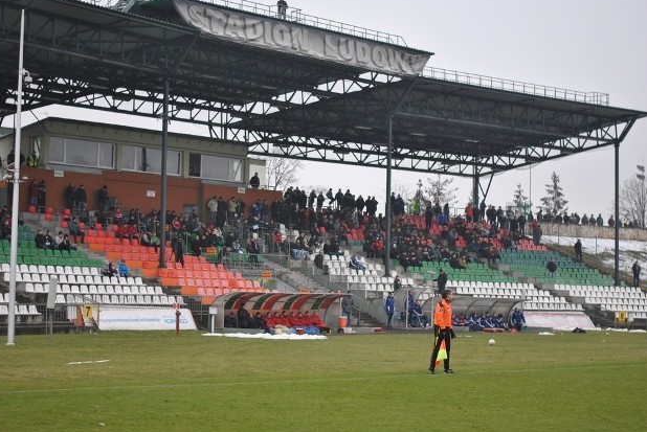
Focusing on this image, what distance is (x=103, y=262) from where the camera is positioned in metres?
44.0

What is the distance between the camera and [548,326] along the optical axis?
172 ft

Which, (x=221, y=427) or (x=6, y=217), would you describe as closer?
(x=221, y=427)

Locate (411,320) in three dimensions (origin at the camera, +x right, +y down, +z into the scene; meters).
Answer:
(4.12, 4.87, 47.45)

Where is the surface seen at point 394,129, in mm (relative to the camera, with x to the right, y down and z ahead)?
(4414, -5428, 63708)

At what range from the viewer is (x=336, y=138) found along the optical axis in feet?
221

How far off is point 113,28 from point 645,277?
49.6 m

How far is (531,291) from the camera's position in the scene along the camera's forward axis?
6093 cm

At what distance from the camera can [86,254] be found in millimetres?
44250

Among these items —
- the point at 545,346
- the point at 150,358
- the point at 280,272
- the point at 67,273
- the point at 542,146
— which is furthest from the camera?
the point at 542,146

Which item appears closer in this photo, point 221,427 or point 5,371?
point 221,427

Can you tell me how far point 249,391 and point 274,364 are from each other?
6393mm

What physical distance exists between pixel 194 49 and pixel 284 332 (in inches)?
649

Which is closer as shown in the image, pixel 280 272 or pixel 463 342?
pixel 463 342

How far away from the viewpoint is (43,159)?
172 ft

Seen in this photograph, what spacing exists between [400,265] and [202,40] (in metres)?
19.3

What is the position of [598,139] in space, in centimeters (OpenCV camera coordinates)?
(1743, -485, 6464)

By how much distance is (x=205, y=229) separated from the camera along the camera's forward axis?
167 ft

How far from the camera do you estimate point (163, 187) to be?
45.8 m

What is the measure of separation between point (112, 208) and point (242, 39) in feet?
43.0

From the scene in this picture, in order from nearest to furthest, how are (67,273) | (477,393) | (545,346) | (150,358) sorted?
(477,393) → (150,358) → (545,346) → (67,273)

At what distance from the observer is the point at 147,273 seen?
4549 cm

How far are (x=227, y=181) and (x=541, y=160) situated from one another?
75.4 ft
